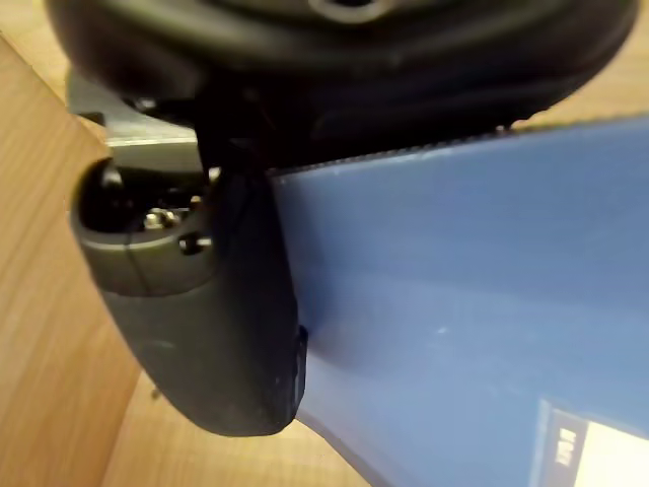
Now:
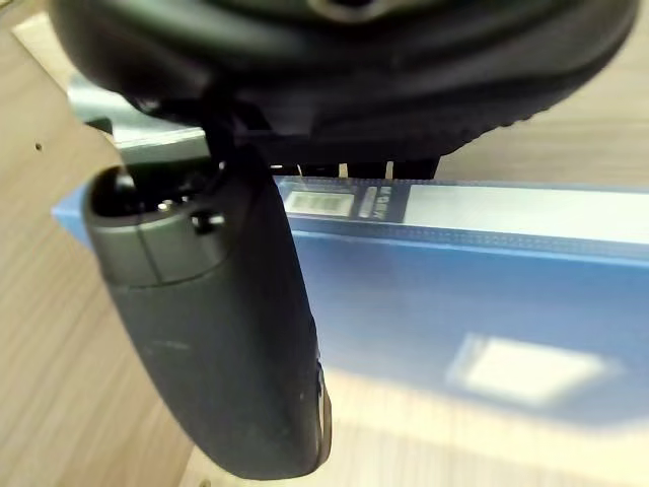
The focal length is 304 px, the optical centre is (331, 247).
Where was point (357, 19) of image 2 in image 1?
on the gripper
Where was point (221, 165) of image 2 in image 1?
on the gripper
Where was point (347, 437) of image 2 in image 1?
hidden
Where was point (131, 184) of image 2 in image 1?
on the gripper
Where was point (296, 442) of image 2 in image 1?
on the gripper
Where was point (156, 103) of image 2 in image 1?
on the gripper
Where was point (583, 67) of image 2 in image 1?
on the gripper
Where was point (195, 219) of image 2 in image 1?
on the gripper
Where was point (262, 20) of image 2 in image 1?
on the gripper
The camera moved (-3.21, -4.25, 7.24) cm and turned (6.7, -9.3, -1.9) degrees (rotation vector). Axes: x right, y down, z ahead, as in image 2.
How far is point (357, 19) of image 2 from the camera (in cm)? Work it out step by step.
In image 1: it moves with the camera, so can't triangulate
Depth by eye ≈ 3.8 cm
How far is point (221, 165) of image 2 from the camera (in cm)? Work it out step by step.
In image 1: it moves with the camera, so can't triangulate
Depth by eye ≈ 5.2 cm
